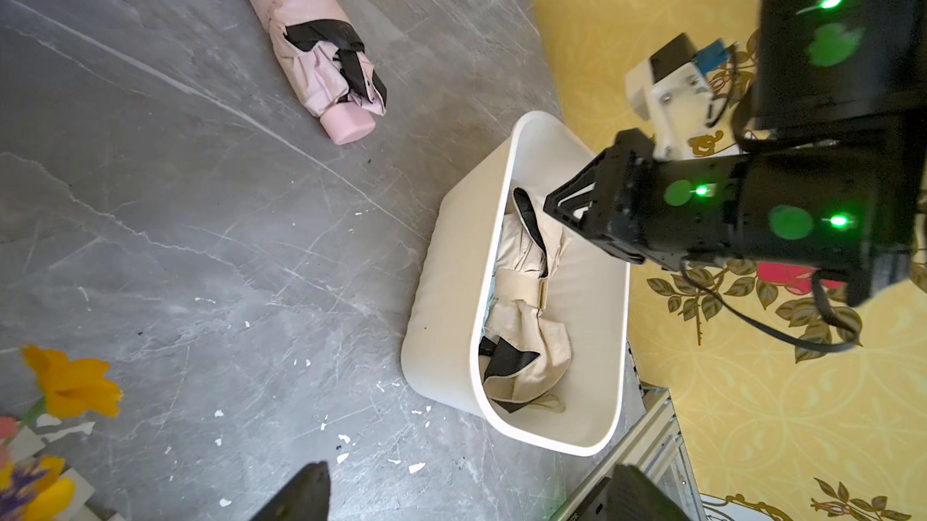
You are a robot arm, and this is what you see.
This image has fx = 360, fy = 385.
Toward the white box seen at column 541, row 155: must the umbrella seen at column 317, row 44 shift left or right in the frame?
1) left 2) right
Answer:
2
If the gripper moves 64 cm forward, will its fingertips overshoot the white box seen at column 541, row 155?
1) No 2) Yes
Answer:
2
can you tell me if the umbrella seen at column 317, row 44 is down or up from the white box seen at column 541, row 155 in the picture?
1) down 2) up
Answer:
2
